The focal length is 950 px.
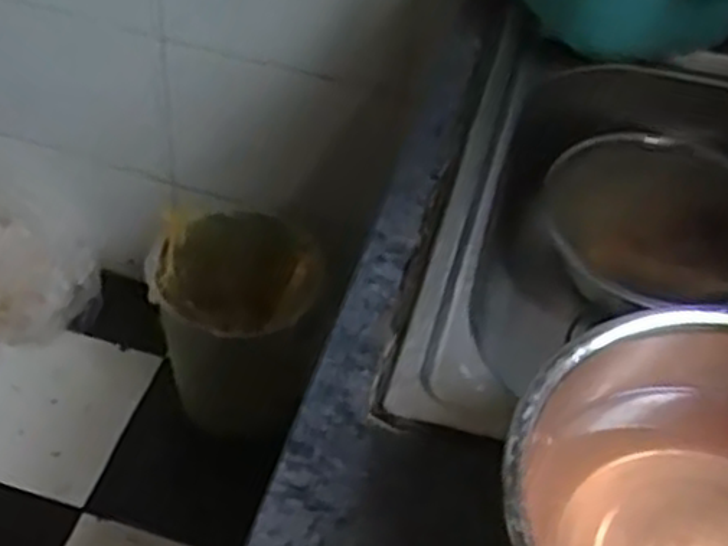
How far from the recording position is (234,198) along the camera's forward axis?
135.1 cm

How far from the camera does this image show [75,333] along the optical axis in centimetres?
147.7

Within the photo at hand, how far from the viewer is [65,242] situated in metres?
1.484

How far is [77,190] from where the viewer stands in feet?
4.730

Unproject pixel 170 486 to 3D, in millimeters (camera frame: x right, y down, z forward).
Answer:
(-278, 307, 1339)

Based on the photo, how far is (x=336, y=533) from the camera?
55.1cm

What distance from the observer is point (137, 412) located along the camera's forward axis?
4.653ft

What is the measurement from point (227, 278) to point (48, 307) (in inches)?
10.84

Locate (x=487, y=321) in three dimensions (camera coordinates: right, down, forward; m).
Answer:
(0.117, 0.047, 0.910)

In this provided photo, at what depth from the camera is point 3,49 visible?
52.87 inches

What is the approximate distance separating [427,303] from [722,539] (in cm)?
24.0

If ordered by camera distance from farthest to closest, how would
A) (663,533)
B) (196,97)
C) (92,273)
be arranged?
(92,273), (196,97), (663,533)

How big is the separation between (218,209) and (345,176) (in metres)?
0.214

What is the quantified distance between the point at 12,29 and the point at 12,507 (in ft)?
2.187

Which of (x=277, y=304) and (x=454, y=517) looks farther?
(x=277, y=304)

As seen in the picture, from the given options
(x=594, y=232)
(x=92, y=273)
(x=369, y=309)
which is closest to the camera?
(x=369, y=309)

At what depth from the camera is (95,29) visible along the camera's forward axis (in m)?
1.261

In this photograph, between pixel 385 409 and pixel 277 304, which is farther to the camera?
pixel 277 304

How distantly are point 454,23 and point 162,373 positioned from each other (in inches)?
27.05

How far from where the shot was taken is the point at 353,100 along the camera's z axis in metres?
1.195

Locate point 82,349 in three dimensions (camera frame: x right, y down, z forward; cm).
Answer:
(-43.9, 11.9, 146.4)

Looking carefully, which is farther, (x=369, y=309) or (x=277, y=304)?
(x=277, y=304)

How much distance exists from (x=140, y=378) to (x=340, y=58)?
1.957 feet
